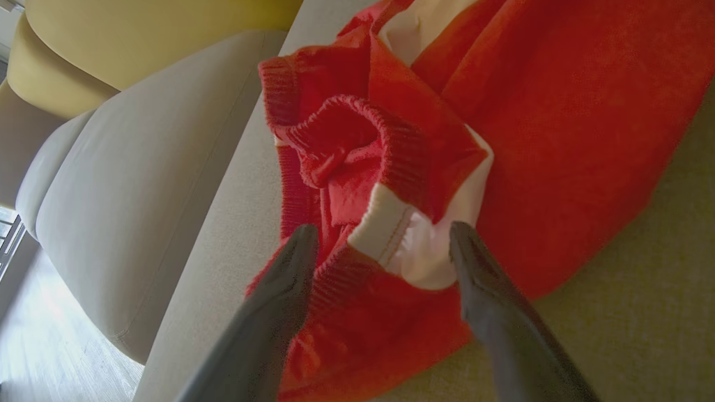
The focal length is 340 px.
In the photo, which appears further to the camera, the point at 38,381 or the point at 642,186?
the point at 38,381

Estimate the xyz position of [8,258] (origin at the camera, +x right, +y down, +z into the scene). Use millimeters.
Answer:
(-2510, 412, 2512)

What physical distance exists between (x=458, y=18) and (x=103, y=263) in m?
0.595

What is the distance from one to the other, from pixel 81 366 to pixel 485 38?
178.5cm

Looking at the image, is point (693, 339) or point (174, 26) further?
point (174, 26)

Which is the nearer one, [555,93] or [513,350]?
[513,350]

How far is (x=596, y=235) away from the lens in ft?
0.394

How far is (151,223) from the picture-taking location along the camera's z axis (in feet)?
1.624

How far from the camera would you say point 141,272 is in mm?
480

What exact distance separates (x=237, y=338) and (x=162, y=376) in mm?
266

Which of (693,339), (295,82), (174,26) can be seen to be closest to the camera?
(693,339)

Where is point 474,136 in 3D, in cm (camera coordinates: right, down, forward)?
(4.6, -2.5, 12.9)

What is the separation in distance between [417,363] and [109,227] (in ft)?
2.008

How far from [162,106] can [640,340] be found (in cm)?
75.1

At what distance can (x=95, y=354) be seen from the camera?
1.316 m

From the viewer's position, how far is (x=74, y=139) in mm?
1259

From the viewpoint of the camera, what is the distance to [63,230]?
78.7 cm

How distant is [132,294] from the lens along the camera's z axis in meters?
0.476

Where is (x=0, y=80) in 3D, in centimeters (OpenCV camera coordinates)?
(-242.4, -81.4, 228.1)

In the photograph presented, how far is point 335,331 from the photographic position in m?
0.132

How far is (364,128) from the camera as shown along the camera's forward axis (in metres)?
0.141

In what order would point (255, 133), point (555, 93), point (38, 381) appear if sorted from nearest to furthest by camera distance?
point (555, 93) < point (255, 133) < point (38, 381)

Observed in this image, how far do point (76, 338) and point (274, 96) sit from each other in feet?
6.062
